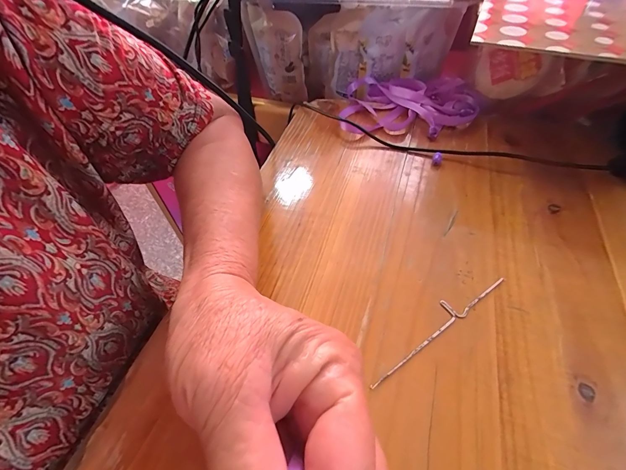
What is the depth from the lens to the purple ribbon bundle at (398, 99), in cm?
37.5
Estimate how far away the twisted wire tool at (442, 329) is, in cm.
20.9
